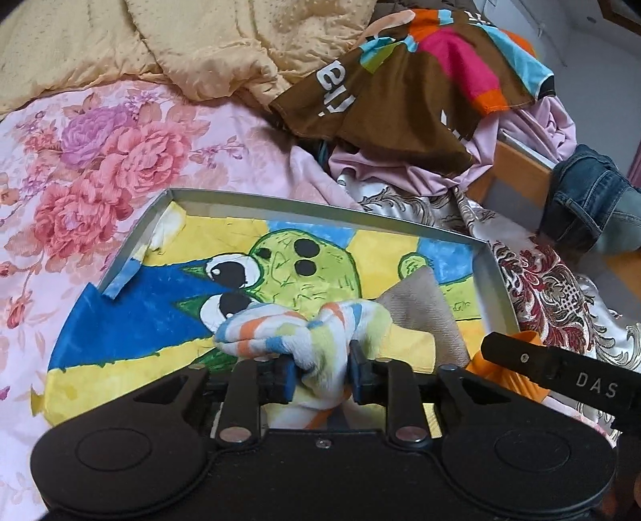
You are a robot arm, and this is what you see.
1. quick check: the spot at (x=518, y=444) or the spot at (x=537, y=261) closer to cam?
spot at (x=518, y=444)
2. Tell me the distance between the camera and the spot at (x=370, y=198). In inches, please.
16.1
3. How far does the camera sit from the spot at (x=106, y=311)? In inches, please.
7.2
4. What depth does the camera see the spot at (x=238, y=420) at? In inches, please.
2.5
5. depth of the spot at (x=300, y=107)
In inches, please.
16.5
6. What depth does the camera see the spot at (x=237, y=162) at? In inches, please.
15.3
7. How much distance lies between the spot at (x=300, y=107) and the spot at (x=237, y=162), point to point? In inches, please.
5.5
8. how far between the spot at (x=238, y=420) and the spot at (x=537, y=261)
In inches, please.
13.4
